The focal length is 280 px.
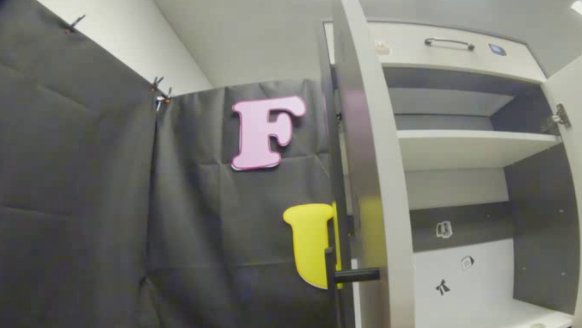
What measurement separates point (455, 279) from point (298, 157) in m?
0.62

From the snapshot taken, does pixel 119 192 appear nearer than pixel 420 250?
No

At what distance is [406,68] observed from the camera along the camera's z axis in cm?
47.3

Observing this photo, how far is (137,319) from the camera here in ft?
2.16

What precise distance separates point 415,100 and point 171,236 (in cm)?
84.7

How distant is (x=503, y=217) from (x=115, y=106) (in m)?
1.42

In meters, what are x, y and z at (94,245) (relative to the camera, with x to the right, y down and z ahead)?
(-0.656, 0.261, 0.696)

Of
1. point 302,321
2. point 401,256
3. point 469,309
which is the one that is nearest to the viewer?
point 401,256

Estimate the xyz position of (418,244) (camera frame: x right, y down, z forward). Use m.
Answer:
(0.311, 0.214, 0.591)

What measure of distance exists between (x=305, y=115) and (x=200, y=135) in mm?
380

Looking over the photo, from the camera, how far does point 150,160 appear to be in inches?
37.78

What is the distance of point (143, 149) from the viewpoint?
0.95 m

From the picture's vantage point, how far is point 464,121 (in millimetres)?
656

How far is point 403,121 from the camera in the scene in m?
0.67

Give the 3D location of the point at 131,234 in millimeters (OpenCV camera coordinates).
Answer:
(-542, 240, 787)

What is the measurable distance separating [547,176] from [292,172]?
0.73m

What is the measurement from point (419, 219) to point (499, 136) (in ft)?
1.03

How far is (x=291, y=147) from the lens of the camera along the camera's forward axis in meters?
0.92

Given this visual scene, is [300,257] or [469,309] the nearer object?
[469,309]

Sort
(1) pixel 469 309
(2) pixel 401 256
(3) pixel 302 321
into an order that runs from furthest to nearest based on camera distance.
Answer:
(3) pixel 302 321 → (1) pixel 469 309 → (2) pixel 401 256

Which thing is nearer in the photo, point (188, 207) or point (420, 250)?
point (420, 250)

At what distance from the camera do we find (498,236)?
560mm

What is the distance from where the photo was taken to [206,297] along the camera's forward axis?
0.73 m
